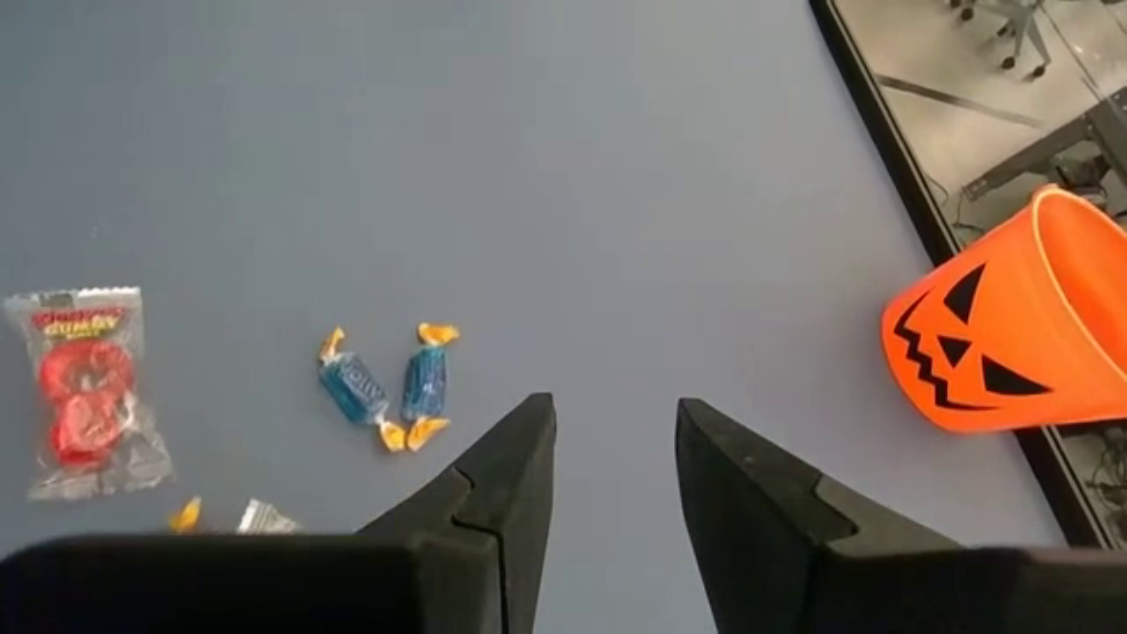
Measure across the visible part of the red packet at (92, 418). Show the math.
True span ~ 7.9 cm
Edges: (76, 289), (103, 495)
Span in the image = sqrt((103 - 76)**2 + (495 - 289)**2) = 208 px
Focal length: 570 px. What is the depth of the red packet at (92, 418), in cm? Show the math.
Distance from the camera = focal length * true span / span in the image = 570 * 7.9 / 208 = 21.6 cm
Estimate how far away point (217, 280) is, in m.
0.238
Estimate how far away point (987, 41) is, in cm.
336.1
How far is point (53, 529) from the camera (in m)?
0.186
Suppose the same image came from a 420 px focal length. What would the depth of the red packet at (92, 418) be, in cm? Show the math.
Distance from the camera = focal length * true span / span in the image = 420 * 7.9 / 208 = 16.0 cm
